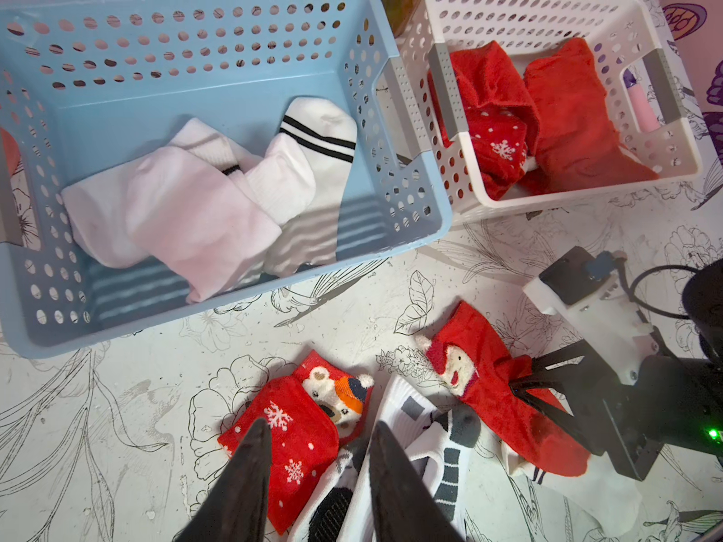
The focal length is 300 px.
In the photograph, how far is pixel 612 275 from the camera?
0.820 feet

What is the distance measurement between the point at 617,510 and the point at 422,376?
253 millimetres

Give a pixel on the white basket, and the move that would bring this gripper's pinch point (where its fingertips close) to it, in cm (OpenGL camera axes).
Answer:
(560, 24), offset (24.5, 32.3, -29.5)

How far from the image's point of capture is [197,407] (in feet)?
0.780

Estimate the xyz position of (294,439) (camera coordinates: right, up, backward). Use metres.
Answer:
(-0.054, -0.125, -0.238)

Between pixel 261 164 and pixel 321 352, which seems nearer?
pixel 261 164

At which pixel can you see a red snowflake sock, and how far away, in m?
(297, 437), 0.239 m

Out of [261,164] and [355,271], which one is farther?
[355,271]

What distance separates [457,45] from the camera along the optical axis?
36.6 centimetres

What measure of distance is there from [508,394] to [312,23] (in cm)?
37.9

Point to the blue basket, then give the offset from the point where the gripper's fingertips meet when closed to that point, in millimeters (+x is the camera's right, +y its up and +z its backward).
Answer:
[185, 56], offset (-137, 220, -143)

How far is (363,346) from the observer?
29.7 centimetres

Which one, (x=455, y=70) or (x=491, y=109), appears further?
(x=491, y=109)

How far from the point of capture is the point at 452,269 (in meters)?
0.346

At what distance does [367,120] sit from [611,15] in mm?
340

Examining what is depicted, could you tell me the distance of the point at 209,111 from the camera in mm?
272

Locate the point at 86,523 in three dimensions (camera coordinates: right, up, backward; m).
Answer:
(-0.202, -0.175, -0.201)

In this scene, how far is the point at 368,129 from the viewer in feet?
0.996

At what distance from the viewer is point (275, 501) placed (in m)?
0.227

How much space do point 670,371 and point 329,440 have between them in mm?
245
